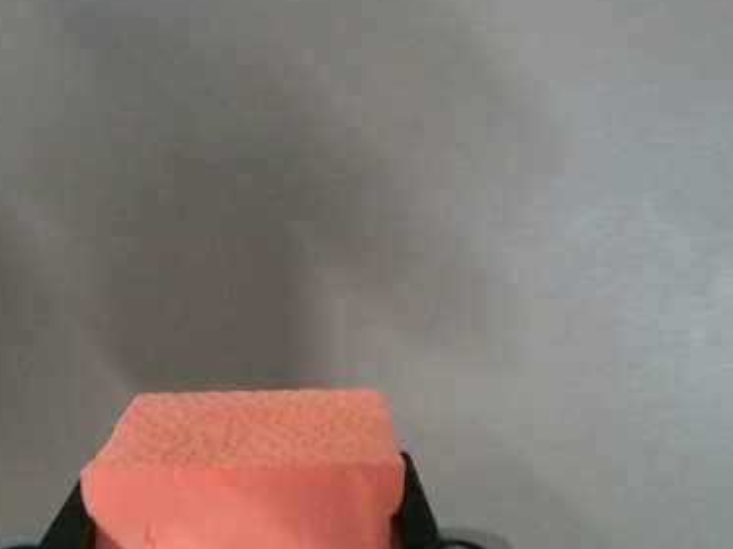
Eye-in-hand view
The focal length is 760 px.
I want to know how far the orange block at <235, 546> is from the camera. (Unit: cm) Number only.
12.6
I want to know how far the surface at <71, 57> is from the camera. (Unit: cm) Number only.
25.0
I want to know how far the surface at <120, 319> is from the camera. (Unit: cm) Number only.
26.8
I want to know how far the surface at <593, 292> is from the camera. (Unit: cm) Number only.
24.6
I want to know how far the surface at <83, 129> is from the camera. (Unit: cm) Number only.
25.5
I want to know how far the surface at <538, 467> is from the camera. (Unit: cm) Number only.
26.1
